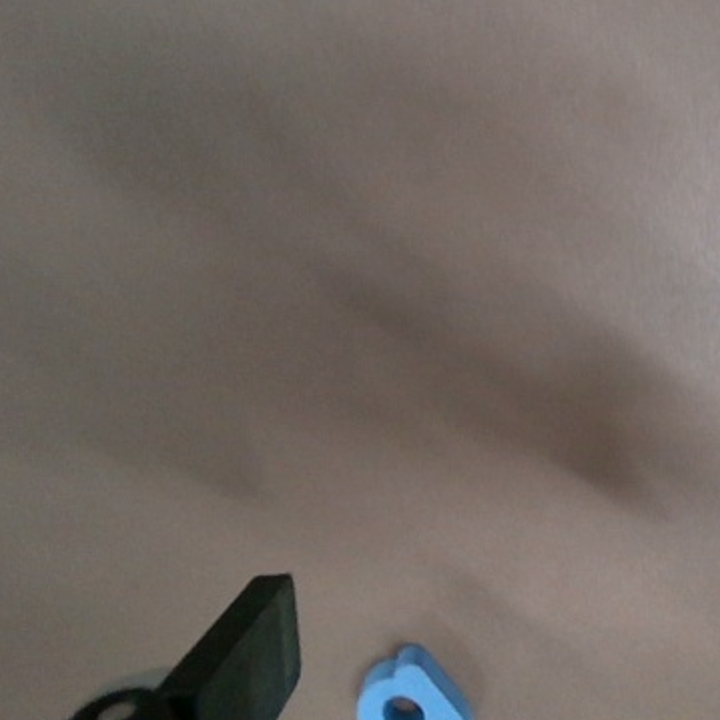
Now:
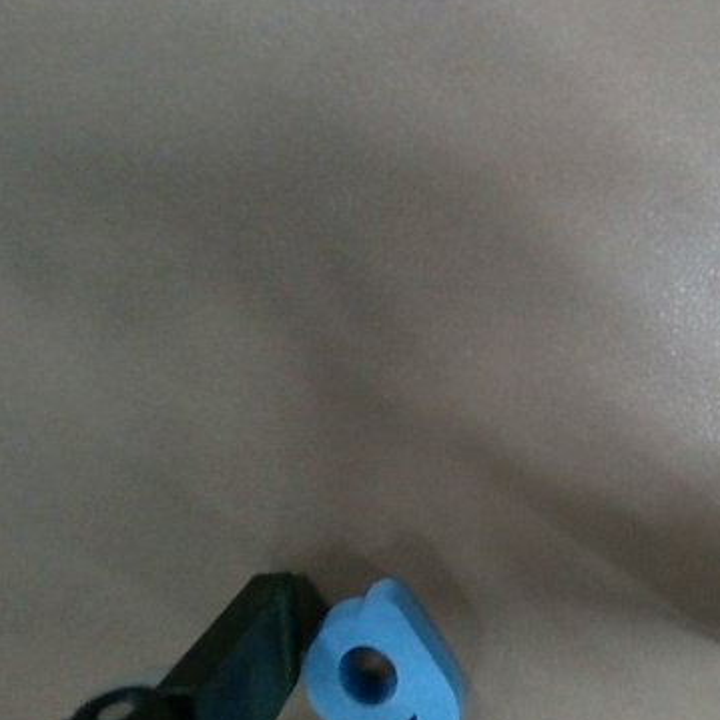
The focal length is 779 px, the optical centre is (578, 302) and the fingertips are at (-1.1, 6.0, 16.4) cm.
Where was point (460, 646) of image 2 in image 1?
[468, 689]
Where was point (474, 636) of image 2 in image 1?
[479, 681]
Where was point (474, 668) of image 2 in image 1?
[480, 703]
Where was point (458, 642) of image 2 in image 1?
[467, 686]
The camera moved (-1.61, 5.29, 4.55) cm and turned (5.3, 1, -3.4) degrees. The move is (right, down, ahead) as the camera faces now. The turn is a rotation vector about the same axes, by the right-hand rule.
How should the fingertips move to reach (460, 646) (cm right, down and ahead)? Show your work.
Match in image 1: (468, 689)
Lens distortion: small
With the camera's turn undone = (468, 689) rotated by (-5.3, -1, 3.4) degrees = (422, 777)
Parallax in y = 777 - 646 = 131 px
Pixels from centre = 777 - 302 = 475 px
Depth = (focal length * move down - pixels from centre * move ahead) / parallax = (779 * 5.29 - 475 * 4.55) / 131 = (4120.91 - 2161.25) / 131 = 1959.66 / 131 = 15.0 cm
Right of the camera = (x - centre x) * depth / focal length = (460 - 578) * 15.0 / 779 = -2.3 cm
Down from the camera = (y - centre y) * depth / focal length = (646 - 302) * 15.0 / 779 = 6.6 cm
Offset = (right, down, depth) - fingertips = (-2.3, 6.6, 15.0) - (-1.1, 6.0, 16.4) = (-1.2, 0.6, -1.4) cm
Would closing now pinch that exact spot? yes
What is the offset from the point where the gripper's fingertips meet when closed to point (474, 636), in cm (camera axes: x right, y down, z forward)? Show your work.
Match in image 1: (479, 681)
Lens distortion: small
With the camera's turn undone = (479, 681) rotated by (-5.3, -1, 3.4) degrees = (434, 768)
Parallax in y = 768 - 636 = 132 px
Pixels from centre = 768 - 302 = 466 px
Depth = (focal length * move down - pixels from centre * move ahead) / parallax = (779 * 5.29 - 466 * 4.55) / 132 = (4120.91 - 2120.3) / 132 = 2000.61 / 132 = 15.2 cm
Right of the camera = (x - centre x) * depth / focal length = (474 - 578) * 15.2 / 779 = -2.0 cm
Down from the camera = (y - centre y) * depth / focal length = (636 - 302) * 15.2 / 779 = 6.5 cm
Offset = (right, down, depth) - fingertips = (-2.0, 6.5, 15.2) - (-1.1, 6.0, 16.4) = (-0.9, 0.5, -1.2) cm
Would closing now pinch that exact spot? yes
